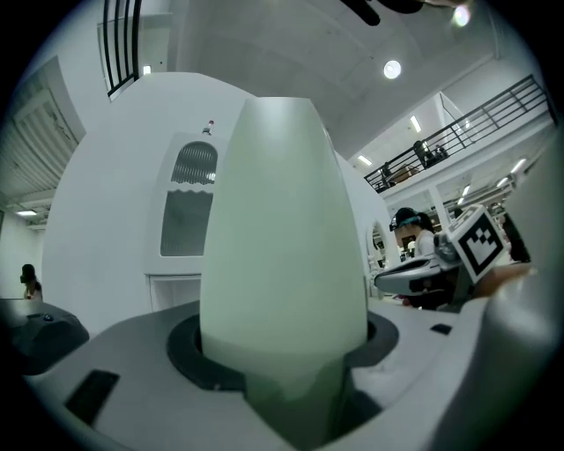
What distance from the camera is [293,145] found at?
10.2cm

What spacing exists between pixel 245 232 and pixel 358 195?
1869mm

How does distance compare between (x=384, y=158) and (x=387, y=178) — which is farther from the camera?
(x=384, y=158)

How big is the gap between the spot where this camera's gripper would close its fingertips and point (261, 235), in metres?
0.064

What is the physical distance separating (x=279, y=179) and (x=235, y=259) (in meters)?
0.060

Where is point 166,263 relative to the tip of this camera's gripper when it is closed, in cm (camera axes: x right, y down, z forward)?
(-39.5, 7.5, 23.1)

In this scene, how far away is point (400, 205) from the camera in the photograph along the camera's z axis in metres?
3.737

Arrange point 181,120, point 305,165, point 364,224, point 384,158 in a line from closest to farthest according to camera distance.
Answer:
point 305,165 < point 181,120 < point 364,224 < point 384,158

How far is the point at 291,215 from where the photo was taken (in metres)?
0.078

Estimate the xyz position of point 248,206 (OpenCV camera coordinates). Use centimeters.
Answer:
(-2.3, -1.1, 8.1)

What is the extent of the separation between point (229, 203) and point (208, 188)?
0.497m

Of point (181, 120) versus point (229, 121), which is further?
point (229, 121)

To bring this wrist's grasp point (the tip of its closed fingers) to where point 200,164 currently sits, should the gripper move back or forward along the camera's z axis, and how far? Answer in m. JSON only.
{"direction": "forward", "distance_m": 0.388}

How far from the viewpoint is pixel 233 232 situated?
74 mm

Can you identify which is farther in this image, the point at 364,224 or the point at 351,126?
the point at 351,126

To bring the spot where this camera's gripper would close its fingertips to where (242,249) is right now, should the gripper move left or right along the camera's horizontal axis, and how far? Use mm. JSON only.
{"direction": "left", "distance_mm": 30}

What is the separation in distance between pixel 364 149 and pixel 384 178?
148.3 centimetres

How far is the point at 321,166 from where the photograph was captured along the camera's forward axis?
0.097m

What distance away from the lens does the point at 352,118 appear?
3403 mm

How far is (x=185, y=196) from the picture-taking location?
17.10 inches

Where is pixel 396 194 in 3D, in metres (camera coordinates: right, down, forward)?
(3.678, -1.005, 3.540)

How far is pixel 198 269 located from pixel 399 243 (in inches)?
240.55

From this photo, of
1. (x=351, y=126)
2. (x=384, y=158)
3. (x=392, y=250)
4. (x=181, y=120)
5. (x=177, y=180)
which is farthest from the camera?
(x=384, y=158)

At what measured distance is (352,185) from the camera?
161.4 centimetres

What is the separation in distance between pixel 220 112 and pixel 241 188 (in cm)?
139.0

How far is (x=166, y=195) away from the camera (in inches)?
15.61

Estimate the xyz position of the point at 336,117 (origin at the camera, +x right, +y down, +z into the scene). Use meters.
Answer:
(1.736, -3.583, 3.542)
